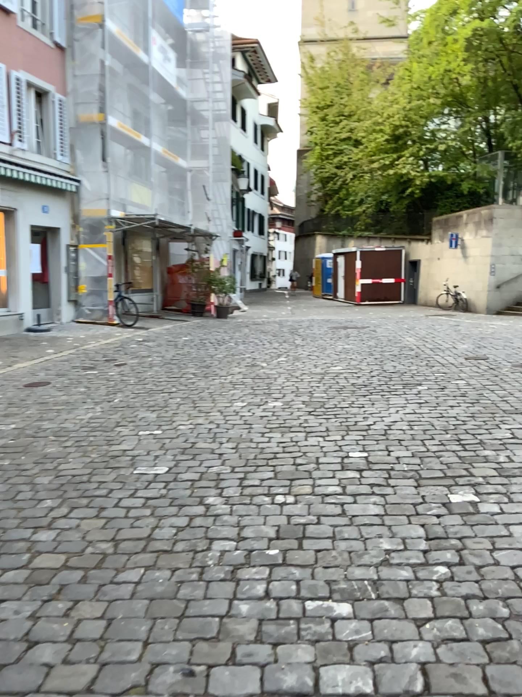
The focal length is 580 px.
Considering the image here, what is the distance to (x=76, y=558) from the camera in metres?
2.71

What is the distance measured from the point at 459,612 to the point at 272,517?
1.12 metres

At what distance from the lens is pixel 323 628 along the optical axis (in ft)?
6.90

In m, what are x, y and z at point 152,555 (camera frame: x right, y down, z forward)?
(-0.51, 0.98, 2.70)

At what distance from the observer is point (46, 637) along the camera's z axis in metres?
2.15

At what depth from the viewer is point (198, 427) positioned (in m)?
4.82

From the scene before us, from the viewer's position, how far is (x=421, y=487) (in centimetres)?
333

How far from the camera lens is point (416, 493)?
326 centimetres

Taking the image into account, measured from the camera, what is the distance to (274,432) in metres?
4.59

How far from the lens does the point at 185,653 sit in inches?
78.9

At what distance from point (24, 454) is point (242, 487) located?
1.80 meters

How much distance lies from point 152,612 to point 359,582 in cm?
84

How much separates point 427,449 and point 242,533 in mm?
1689

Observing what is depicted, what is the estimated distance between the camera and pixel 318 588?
93.0 inches

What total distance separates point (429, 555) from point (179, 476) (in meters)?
1.71

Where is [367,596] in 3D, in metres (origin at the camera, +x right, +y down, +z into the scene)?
(0.42, 0.99, 2.29)

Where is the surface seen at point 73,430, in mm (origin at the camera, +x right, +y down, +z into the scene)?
(-1578, 699, 4816)
